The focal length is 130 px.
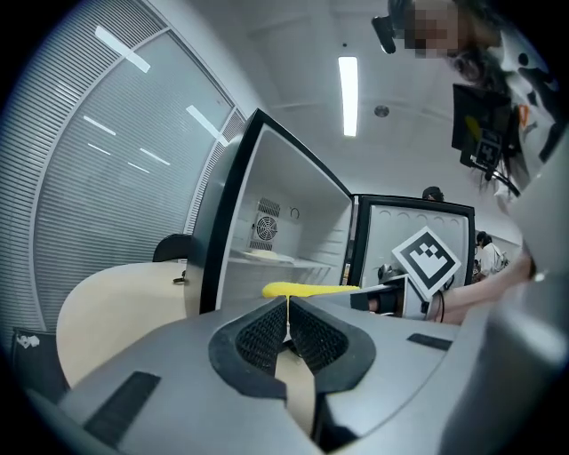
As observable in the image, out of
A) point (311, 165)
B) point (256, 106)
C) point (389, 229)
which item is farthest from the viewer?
point (256, 106)

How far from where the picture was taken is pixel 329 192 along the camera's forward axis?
15.72 inches

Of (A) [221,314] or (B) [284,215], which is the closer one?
(A) [221,314]

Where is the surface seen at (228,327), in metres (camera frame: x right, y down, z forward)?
(-0.031, 0.055, 0.061)

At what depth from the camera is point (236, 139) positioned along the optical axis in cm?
20.5

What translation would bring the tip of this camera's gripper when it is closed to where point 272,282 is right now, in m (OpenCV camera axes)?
(-0.057, 0.146, 0.362)

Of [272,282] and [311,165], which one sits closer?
[311,165]

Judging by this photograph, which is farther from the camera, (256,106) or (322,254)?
(256,106)

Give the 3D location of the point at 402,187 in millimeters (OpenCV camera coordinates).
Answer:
(2343, -811, 2142)

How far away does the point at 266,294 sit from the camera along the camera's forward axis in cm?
19.2

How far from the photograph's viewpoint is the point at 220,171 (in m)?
0.223

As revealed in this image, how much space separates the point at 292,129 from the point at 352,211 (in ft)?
9.595

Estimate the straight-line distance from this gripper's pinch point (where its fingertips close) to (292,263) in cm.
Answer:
20.2

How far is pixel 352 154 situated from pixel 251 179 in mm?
3153

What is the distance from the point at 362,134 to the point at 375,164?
2.324ft

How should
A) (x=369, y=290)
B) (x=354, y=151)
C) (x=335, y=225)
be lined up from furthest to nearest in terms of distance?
(x=354, y=151)
(x=335, y=225)
(x=369, y=290)

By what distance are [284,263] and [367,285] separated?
27.1cm

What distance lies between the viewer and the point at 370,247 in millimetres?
368

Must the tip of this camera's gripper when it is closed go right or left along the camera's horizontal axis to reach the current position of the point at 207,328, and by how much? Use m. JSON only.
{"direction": "left", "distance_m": 0.050}

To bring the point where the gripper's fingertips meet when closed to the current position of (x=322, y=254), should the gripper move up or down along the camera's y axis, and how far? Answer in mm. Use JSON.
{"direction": "down", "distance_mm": 42}

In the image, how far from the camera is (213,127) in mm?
1047

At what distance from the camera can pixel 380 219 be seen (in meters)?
0.368

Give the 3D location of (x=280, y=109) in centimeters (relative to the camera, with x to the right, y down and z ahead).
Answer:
(-9.7, -219.7, 200.9)

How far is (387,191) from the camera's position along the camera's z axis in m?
2.252

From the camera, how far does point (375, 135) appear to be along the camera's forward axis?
2175 mm

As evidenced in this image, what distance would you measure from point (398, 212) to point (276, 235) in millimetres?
412

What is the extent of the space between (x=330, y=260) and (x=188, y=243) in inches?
32.29
